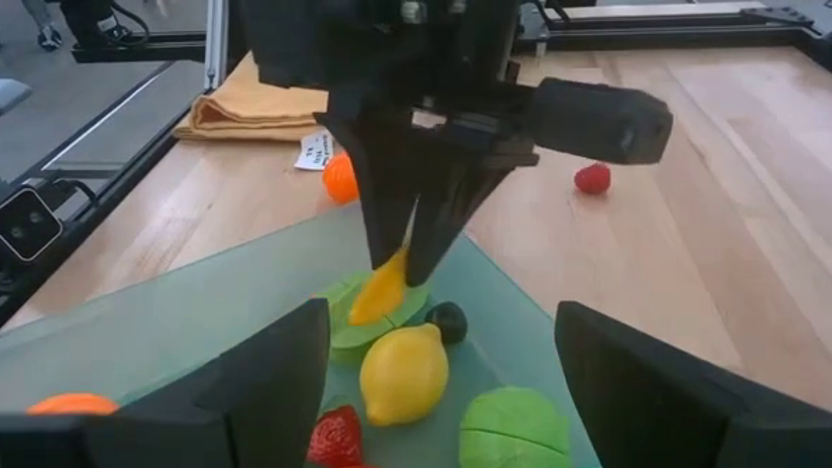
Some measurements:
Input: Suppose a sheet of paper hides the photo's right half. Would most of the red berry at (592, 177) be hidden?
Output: yes
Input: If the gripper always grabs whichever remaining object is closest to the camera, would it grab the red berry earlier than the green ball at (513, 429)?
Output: no
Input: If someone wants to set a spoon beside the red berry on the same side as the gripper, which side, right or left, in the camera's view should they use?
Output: left
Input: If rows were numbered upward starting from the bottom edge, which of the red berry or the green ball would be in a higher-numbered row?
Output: the red berry
